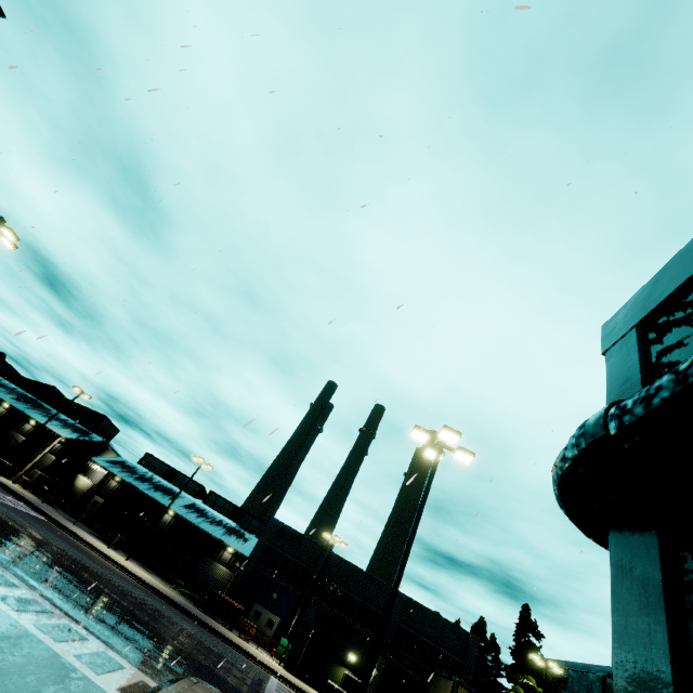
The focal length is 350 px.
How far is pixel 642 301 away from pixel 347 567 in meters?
40.5

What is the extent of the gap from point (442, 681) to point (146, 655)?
1115 cm

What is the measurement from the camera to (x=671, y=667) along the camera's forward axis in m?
3.76

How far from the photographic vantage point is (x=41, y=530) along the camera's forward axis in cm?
2161

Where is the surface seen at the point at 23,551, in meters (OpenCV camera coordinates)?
(-13.56, 8.61, 14.54)

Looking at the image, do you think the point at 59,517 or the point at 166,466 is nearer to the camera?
the point at 59,517

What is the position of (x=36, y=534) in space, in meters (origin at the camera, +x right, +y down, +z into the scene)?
(-17.37, 10.52, 19.41)

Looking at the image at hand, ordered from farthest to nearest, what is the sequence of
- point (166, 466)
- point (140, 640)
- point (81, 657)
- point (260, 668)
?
point (166, 466) → point (260, 668) → point (140, 640) → point (81, 657)

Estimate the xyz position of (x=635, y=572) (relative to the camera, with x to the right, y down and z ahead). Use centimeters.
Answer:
(392, 307, 471)

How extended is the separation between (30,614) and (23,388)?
175ft

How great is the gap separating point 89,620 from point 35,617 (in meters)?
3.00

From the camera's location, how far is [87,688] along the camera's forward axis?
24.8ft

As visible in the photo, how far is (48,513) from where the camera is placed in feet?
90.5

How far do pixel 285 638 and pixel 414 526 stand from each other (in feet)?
104

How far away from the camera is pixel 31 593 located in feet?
35.2

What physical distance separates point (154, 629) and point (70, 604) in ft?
17.7

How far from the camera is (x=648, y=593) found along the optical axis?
4.39 m

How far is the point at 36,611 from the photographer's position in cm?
971

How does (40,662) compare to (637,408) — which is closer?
(637,408)

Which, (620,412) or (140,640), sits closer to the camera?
(620,412)

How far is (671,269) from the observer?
6.86 meters

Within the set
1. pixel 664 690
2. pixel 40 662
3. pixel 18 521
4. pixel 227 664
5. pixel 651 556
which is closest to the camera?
pixel 664 690

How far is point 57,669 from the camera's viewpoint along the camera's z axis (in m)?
7.54
